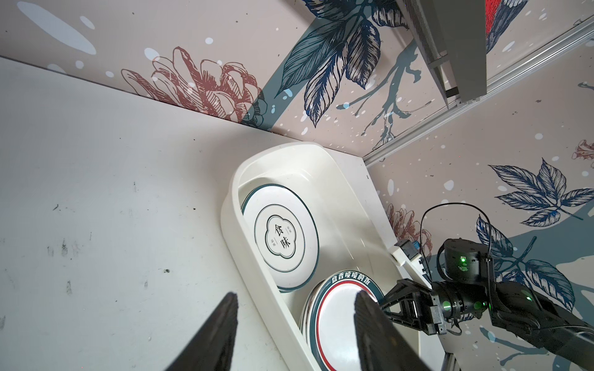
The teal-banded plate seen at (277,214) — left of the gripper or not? yep
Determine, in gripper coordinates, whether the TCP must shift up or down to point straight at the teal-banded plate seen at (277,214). down
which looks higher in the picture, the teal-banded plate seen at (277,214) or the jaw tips the teal-banded plate seen at (277,214)
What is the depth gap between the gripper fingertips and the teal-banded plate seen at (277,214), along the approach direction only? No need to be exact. 27 cm
